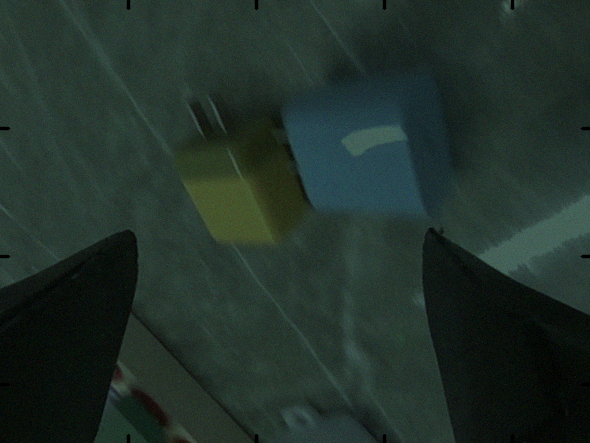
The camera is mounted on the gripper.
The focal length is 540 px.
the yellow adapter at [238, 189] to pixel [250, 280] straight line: 8.6 centimeters
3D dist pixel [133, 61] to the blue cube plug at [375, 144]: 13.4 centimeters
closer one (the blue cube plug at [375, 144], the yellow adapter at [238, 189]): the blue cube plug
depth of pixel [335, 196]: 17.6 centimeters
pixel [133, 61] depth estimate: 23.5 centimeters
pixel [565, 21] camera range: 13.7 centimeters
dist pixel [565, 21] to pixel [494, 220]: 6.9 centimeters
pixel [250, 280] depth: 27.8 centimeters
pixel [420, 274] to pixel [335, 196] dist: 6.0 centimeters
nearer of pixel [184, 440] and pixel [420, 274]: pixel [420, 274]
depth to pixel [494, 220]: 18.2 centimeters
